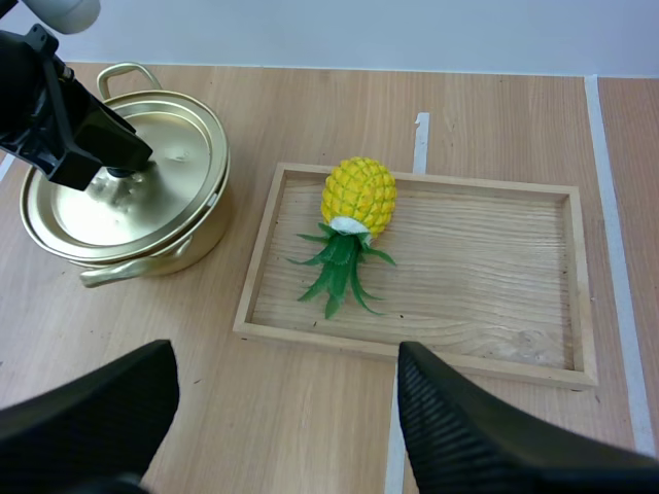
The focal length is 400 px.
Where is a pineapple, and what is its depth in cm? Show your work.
Location: (357, 206)
Edge pixels: (325, 310), (378, 162)
Span in the image = √((378 - 325)² + (310 - 162)²) = 157 px
Physical span ≈ 12.5 cm
Depth = focal length · physical span / span in the image = 400 · 12.5 / 157 = 31.8 cm
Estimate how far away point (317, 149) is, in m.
0.402
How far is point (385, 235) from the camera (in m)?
0.346
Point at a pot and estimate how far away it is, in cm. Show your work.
Location: (151, 221)
Edge pixels: (81, 265), (199, 101)
Span in the image = √((199 - 81)² + (265 - 101)²) = 202 px
Physical span ≈ 16.6 cm
Depth = focal length · physical span / span in the image = 400 · 16.6 / 202 = 32.9 cm
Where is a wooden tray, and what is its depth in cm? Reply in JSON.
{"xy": [486, 287], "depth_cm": 31.8}
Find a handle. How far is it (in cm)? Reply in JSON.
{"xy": [145, 267], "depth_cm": 27.6}
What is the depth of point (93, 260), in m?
0.285
